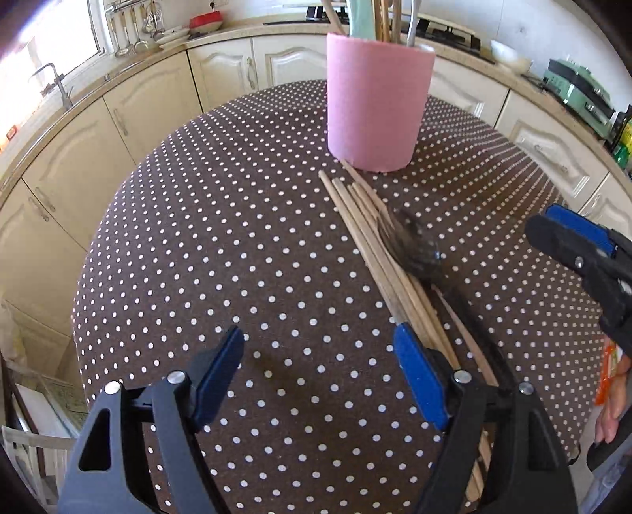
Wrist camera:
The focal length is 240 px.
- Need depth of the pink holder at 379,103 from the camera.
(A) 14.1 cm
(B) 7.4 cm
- A
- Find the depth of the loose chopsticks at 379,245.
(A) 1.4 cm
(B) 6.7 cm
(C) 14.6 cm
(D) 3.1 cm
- C
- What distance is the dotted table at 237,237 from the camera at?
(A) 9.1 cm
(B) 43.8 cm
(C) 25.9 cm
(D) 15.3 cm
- D
